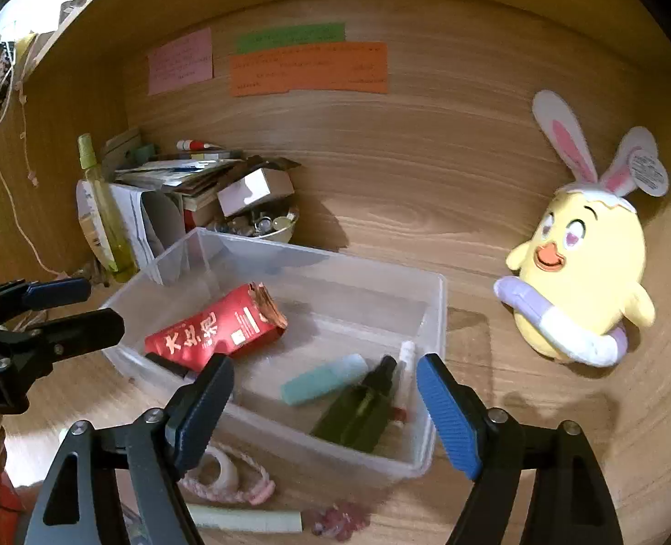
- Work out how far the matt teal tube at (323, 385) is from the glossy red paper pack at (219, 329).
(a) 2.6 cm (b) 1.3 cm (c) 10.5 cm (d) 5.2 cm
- (c)
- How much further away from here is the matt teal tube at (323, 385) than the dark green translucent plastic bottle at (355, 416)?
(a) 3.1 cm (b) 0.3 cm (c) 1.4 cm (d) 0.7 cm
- (a)
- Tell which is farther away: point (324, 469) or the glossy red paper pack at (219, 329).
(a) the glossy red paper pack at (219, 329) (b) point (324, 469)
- (a)
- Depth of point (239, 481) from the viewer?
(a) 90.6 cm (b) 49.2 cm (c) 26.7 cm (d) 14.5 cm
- (d)
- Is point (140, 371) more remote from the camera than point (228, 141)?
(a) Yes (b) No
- (b)
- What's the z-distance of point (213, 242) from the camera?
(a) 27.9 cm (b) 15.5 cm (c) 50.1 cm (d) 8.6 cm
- (a)
